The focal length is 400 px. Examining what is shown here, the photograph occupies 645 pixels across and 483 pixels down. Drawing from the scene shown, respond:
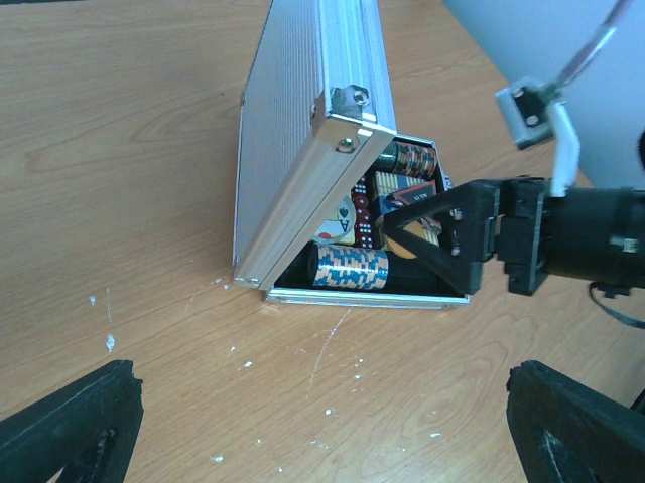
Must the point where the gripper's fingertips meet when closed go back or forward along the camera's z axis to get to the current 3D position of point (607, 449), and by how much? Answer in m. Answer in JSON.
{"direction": "back", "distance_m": 0.032}

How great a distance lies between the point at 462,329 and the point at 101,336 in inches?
13.42

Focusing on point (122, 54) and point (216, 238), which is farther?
point (122, 54)

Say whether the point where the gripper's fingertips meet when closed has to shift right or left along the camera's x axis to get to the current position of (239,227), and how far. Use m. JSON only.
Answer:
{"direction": "left", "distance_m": 0.066}

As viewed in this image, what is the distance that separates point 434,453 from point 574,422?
12.90 inches

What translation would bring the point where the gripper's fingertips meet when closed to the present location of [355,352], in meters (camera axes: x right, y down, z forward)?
(0.032, 0.068, 0.273)

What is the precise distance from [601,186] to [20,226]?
0.801 meters

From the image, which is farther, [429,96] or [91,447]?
[429,96]

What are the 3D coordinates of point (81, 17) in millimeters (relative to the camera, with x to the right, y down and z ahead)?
(-264, -250, 432)

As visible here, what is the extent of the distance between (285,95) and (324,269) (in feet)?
0.550

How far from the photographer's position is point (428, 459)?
34.7 centimetres

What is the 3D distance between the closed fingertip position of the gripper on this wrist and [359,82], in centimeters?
12.3

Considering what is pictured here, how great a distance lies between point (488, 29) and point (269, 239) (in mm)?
703

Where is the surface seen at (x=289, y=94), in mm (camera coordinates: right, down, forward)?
(-16, -80, 211)

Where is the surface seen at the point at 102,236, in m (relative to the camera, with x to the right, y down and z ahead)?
(-0.187, -0.005, 0.338)

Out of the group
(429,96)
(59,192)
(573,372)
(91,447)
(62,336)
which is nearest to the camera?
(91,447)

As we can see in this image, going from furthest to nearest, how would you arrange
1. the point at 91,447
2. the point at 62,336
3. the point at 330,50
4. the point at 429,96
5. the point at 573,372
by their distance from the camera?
the point at 429,96
the point at 573,372
the point at 62,336
the point at 330,50
the point at 91,447

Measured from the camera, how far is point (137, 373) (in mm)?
303

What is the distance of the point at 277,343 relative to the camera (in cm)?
34.8

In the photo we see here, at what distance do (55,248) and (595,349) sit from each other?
57.8 cm

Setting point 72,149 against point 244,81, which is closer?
point 72,149

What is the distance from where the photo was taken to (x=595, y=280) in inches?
8.99

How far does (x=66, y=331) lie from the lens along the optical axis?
0.300 meters

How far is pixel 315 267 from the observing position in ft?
1.141

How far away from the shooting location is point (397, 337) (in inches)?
15.30

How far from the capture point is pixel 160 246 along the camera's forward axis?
35.2cm

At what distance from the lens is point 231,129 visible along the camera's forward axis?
43.2cm
